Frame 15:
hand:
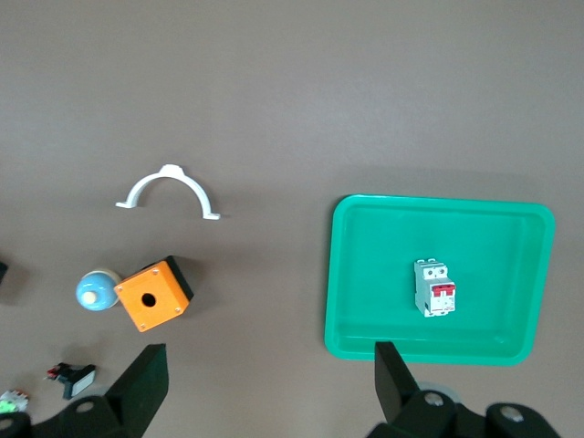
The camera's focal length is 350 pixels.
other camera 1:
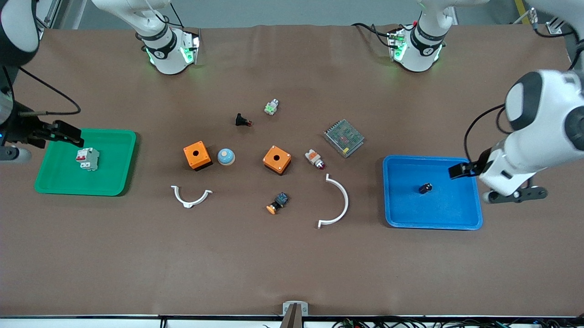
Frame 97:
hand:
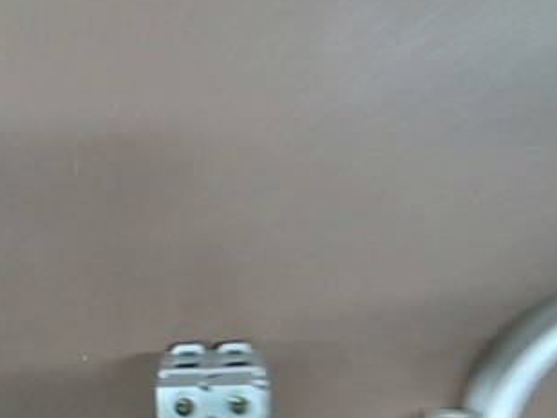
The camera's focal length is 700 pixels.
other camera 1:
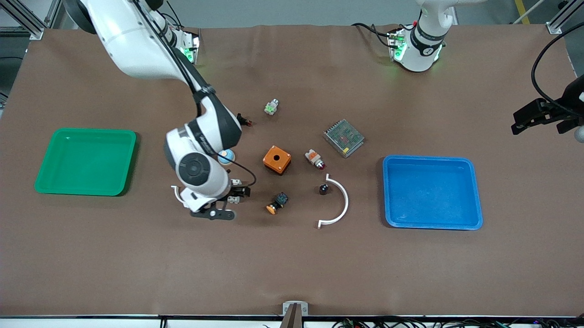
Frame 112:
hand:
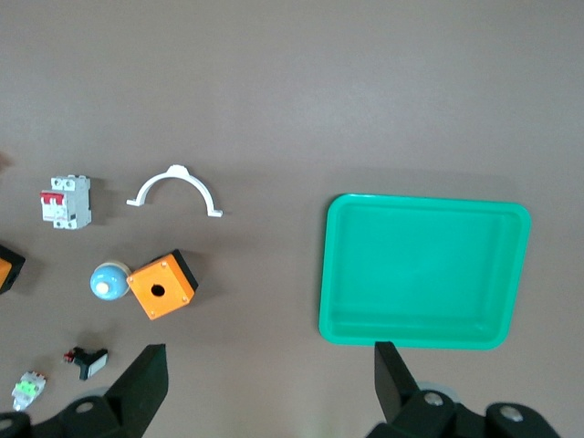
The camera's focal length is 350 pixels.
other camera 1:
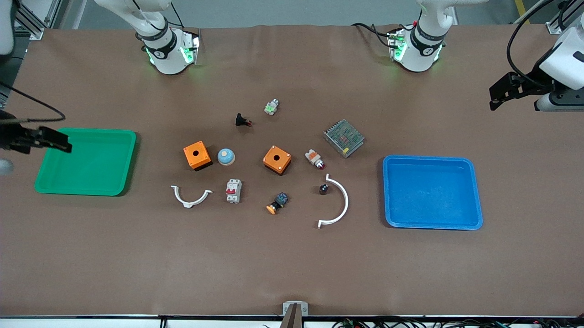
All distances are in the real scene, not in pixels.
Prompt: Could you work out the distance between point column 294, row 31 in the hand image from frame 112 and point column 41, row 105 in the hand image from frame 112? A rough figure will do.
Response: 0.40m

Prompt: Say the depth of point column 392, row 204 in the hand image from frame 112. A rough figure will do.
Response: 0.56m

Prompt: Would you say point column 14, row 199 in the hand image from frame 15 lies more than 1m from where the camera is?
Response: no

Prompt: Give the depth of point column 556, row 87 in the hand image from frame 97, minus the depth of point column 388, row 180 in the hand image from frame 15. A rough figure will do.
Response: -0.27m

